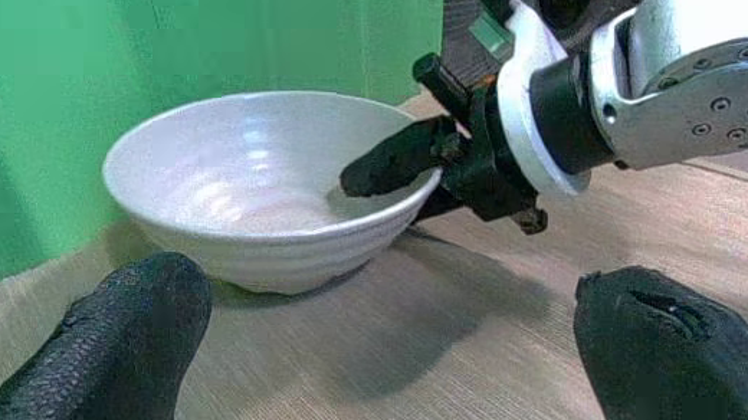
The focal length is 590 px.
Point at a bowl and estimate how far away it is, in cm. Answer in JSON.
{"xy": [226, 179], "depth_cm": 33.4}
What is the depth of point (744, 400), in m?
0.062
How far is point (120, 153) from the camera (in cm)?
27.8
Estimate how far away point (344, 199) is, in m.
0.335
